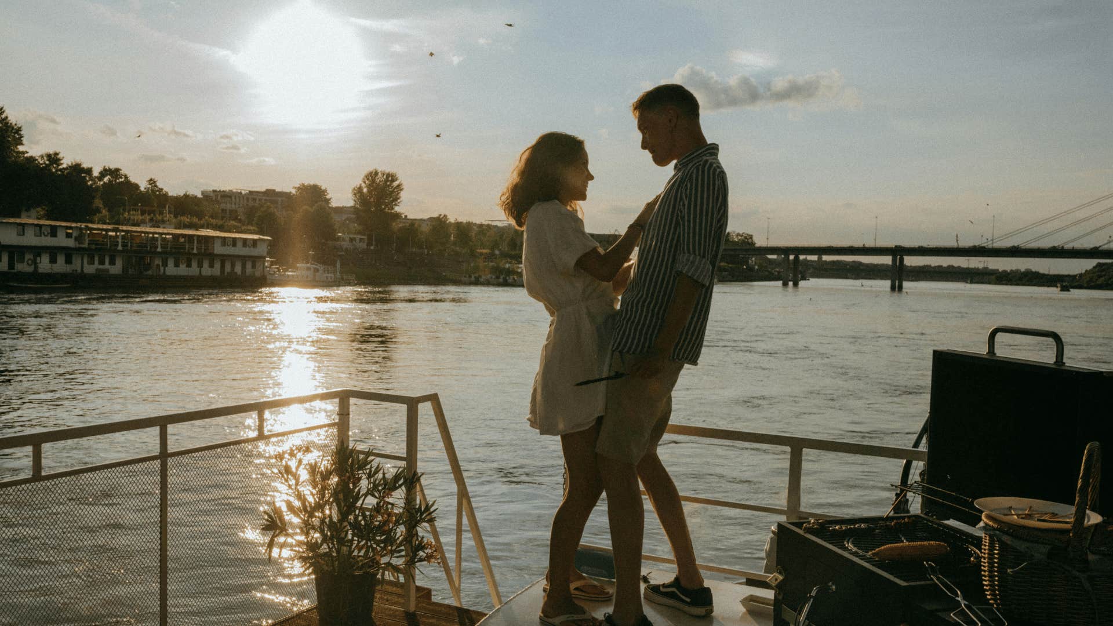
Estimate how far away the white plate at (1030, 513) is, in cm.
156.5
